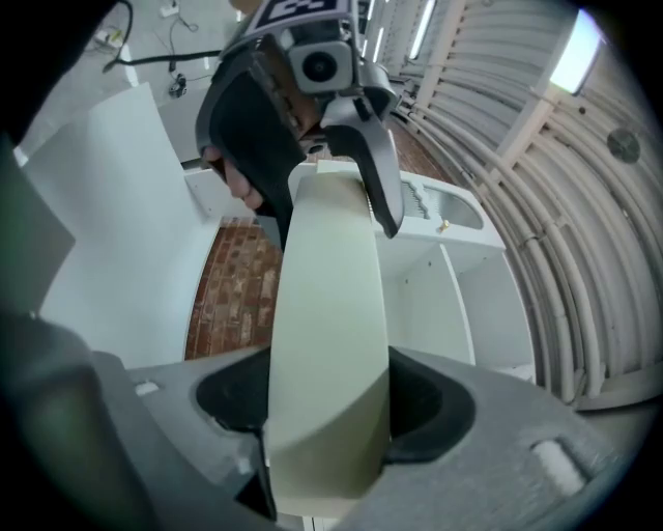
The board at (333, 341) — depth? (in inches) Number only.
3.4

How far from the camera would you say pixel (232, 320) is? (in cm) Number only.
50.8

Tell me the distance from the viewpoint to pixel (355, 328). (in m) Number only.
0.091

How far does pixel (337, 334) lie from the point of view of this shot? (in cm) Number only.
8.9

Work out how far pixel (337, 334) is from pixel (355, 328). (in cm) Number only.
1.2

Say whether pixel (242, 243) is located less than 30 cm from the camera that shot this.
no

